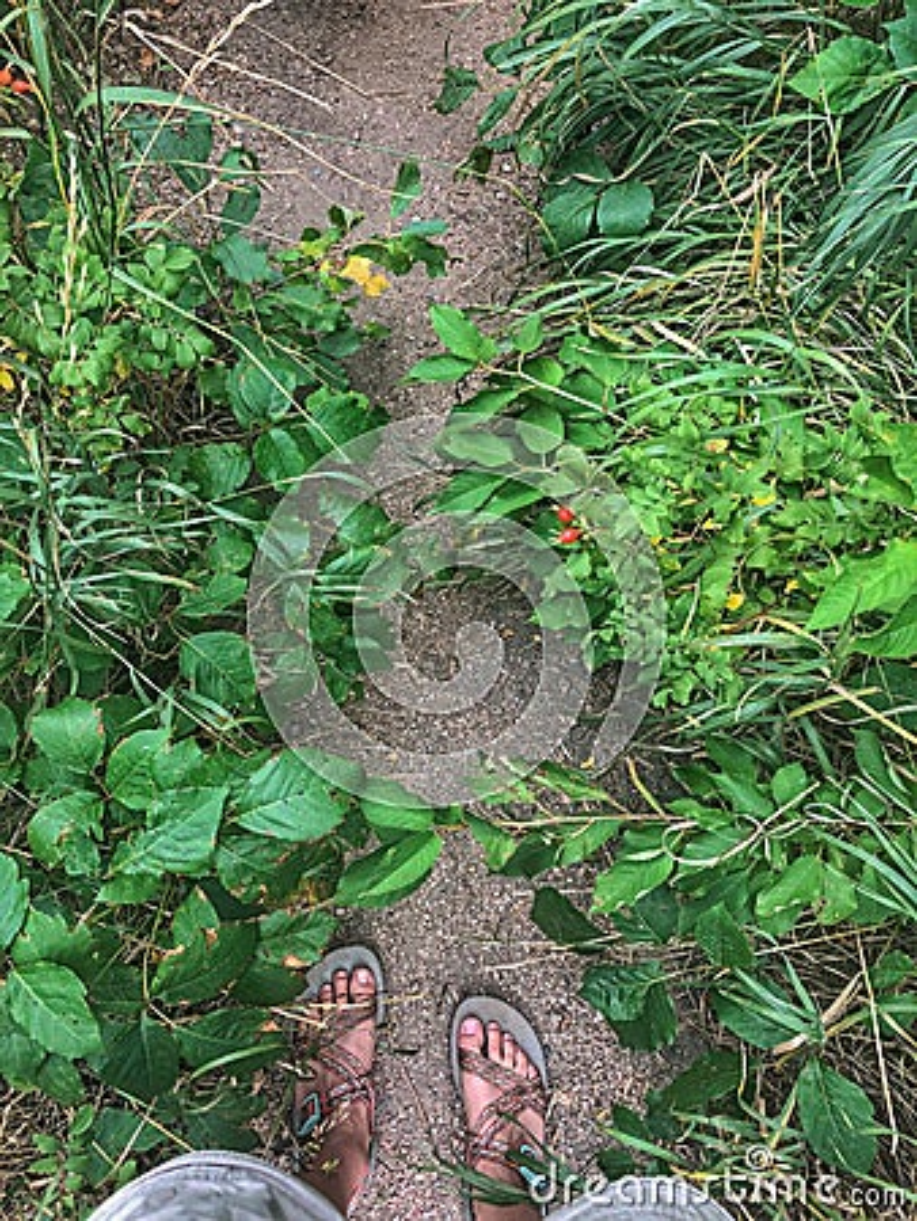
(1) Planning a pinch grasp on the broad green leaf at pixel (x=174, y=834): how wide is it? Tell me briefly.
Solution: Best guess: 0.2 feet.
(2) What's the real length of the broad green leaf at pixel (x=174, y=834), longest dimension? Tell me briefly.
Solution: Best guess, 0.3 feet.
(3) Given the brown sandal at pixel (x=337, y=1056) and the broad green leaf at pixel (x=174, y=834), return the one closer to the camera. Tell me briefly.
Solution: Going with the broad green leaf.
